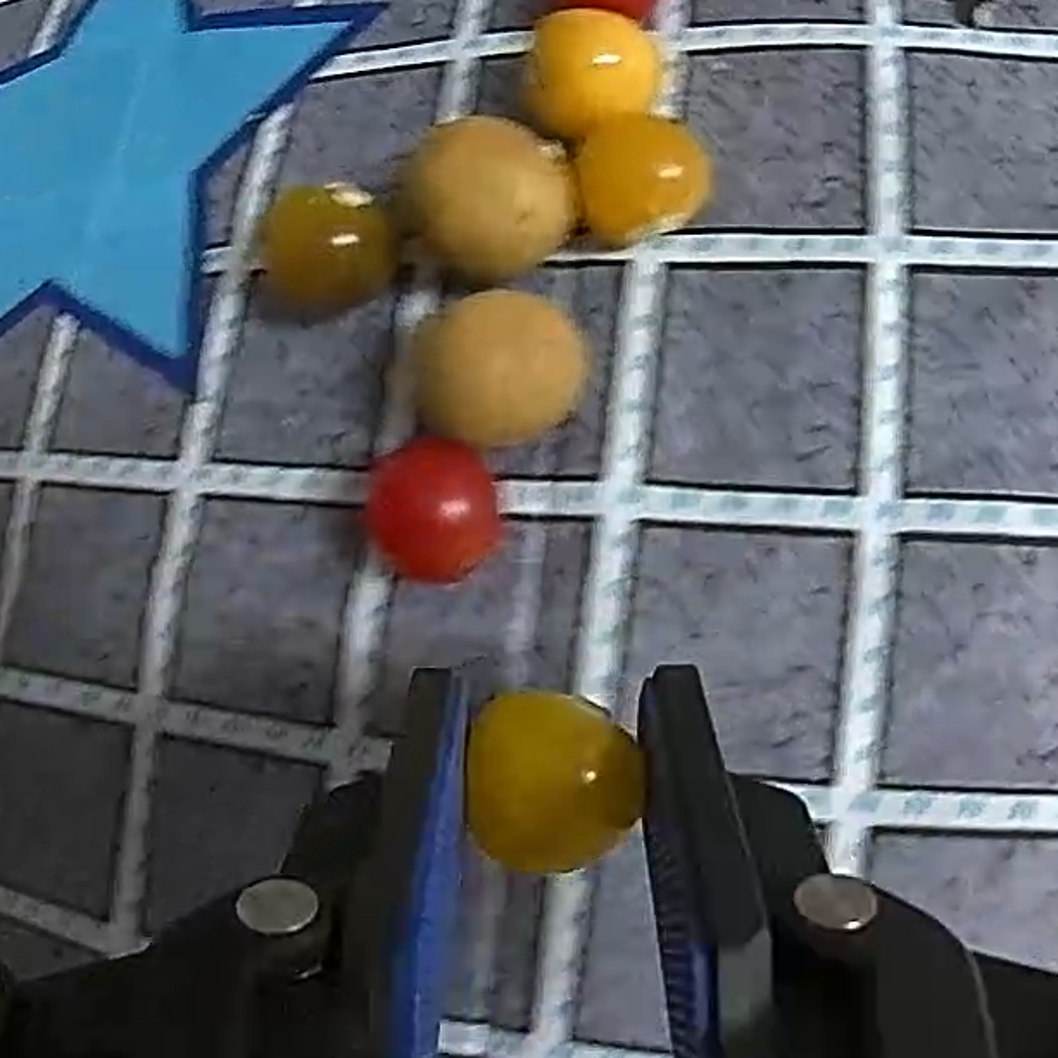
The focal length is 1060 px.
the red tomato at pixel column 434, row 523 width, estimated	2.0 cm
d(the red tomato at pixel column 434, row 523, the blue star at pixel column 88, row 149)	13.0 cm
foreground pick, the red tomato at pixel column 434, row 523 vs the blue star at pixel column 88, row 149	The red tomato
